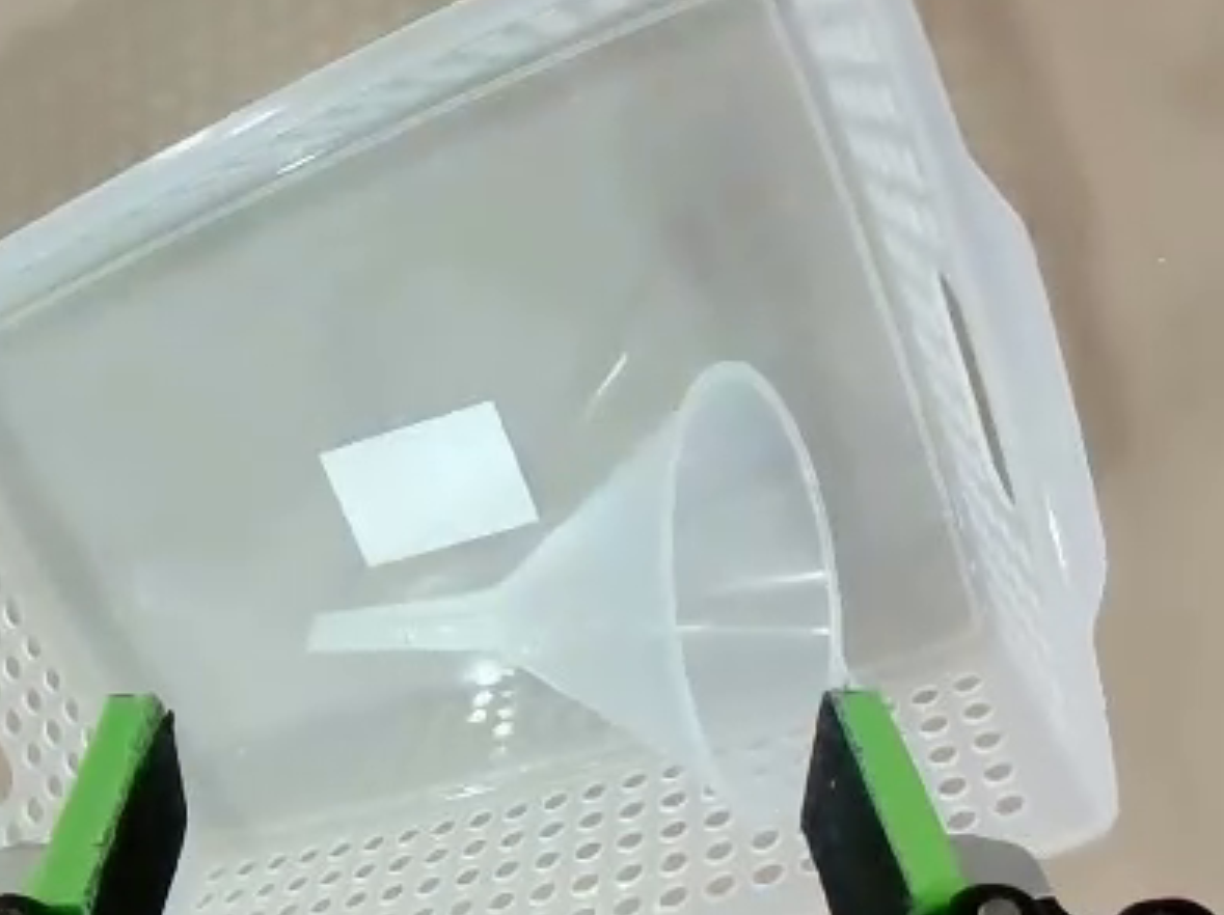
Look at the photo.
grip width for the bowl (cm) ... Not visible
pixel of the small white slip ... (x=428, y=487)
